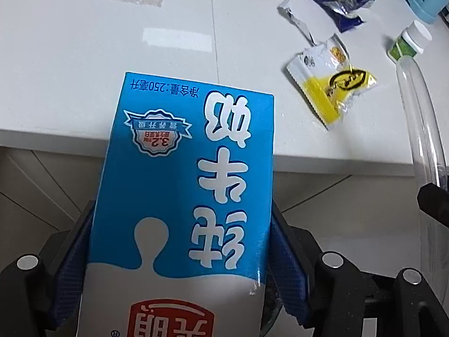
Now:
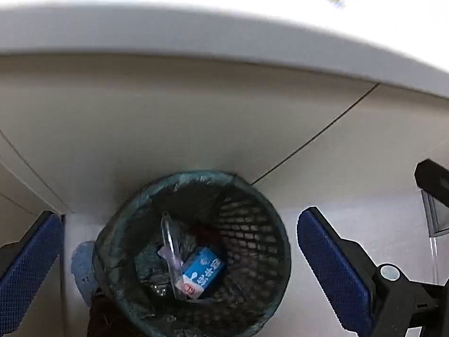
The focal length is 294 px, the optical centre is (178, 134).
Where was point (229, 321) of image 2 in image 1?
out of view
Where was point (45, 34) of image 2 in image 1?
hidden
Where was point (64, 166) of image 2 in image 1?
hidden
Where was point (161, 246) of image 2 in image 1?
hidden
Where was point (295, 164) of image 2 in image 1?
[295, 213]
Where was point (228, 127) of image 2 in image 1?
hidden
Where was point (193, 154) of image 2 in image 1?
hidden
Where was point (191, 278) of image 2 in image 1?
hidden
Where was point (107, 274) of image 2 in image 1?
hidden
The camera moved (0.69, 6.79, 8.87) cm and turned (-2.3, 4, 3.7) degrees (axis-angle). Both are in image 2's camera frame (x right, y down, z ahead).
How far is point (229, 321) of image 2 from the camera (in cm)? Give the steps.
Match in image 1: out of view, so can't triangulate
Estimated depth ≈ 41.3 cm
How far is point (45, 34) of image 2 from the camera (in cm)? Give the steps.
Match in image 1: hidden, so can't triangulate
Estimated depth ≈ 14.9 cm
